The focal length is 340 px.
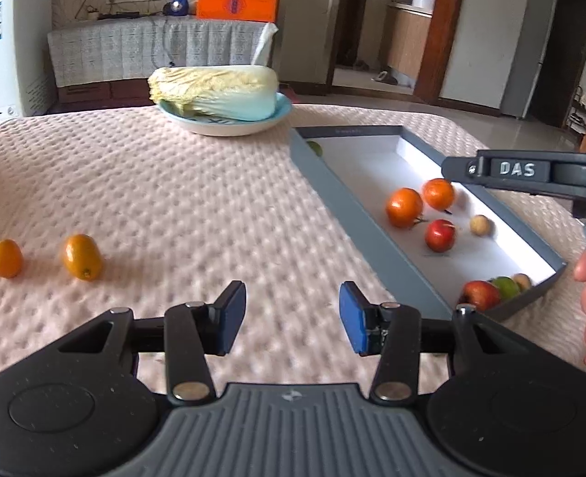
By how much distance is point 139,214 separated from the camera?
1.008 feet

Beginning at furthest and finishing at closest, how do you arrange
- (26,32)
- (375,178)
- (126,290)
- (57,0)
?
(57,0) > (26,32) > (375,178) > (126,290)

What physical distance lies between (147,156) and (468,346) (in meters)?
0.412

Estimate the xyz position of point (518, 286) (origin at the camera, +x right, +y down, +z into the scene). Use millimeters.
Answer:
(197, 46, 251)

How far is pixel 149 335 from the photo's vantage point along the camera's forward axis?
3.61 inches

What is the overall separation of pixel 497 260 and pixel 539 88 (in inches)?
163.71

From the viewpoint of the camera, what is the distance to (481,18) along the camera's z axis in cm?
205.9

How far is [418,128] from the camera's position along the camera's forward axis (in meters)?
0.596

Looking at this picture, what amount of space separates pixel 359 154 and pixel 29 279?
416 millimetres

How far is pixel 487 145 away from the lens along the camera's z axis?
2108 millimetres

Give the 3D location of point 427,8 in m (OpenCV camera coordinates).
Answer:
(1.261, -2.101, 2.467)

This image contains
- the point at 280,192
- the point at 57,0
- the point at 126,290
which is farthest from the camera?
the point at 57,0

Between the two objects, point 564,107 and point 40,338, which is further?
point 564,107

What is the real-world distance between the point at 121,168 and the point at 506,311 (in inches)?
16.52

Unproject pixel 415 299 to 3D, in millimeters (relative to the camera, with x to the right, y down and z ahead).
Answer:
(89, 45, 236)

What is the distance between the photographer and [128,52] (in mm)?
1413

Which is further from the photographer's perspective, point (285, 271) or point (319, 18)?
point (319, 18)

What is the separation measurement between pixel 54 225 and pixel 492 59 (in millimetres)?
3264

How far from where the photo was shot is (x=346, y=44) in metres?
3.146

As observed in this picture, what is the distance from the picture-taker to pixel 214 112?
46.9cm

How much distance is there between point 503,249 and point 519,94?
3455 millimetres

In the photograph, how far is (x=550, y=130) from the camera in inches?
117.54

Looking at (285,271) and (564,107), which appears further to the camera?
(564,107)
